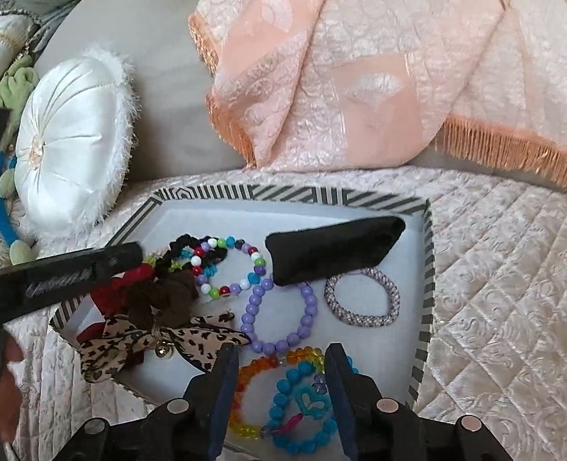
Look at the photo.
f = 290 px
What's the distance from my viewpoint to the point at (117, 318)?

About 21 centimeters

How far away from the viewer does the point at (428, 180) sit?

About 32 centimeters

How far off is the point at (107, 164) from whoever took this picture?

About 39 centimeters

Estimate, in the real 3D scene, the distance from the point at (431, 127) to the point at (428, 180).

About 7 centimeters

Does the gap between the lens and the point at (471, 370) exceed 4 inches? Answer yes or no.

Yes

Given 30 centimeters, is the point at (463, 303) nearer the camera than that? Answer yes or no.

Yes

